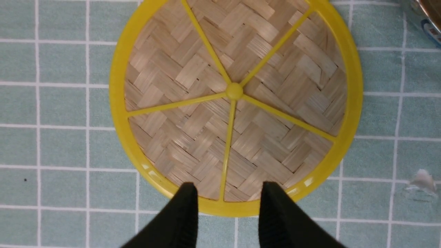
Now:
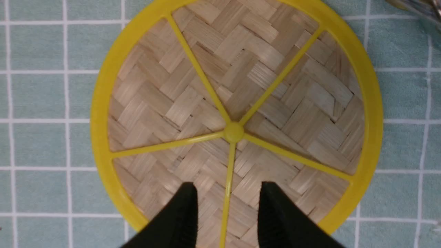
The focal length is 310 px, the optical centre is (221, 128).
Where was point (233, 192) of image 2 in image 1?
[232, 146]
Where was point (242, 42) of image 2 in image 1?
[243, 18]
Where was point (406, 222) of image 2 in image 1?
[383, 182]
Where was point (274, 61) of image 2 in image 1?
[270, 35]
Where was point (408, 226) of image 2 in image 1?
[385, 185]
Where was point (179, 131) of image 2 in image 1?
[187, 92]
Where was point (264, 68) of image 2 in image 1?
[261, 40]
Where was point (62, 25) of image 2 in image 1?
[85, 2]
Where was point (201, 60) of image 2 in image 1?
[208, 32]
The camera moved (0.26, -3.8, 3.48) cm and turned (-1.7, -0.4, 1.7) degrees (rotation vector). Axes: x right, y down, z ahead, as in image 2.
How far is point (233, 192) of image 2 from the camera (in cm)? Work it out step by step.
In image 1: (232, 146)
Lens distortion: small
Corrected for the turn = (232, 146) rotated by (1.7, 0.4, -1.7) degrees = (235, 136)
Disparity in y = 136 − 192 = -56 px
Pixels from centre = 136 − 128 = 8 px
Depth = (focal length × move down − pixels from centre × move ahead) ÷ disparity = (310 × (-3.8) − 8 × 3.48) ÷ (-56) = (-1178 − 27.84) ÷ (-56) = -1205.84 ÷ (-56) = 21.5 cm
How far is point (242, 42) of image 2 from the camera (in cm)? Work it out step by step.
In image 1: (243, 18)
Lens distortion: small
Corrected for the turn = (243, 18) rotated by (1.7, 0.4, -1.7) degrees = (242, 7)
Disparity in y = 7 − 42 = -35 px
Pixels from centre = 7 − 128 = -121 px
Depth = (focal length × move down − pixels from centre × move ahead) ÷ disparity = (310 × (-3.8) − (-121) × 3.48) ÷ (-35) = (-1178 − (-421.08)) ÷ (-35) = -756.92 ÷ (-35) = 21.6 cm
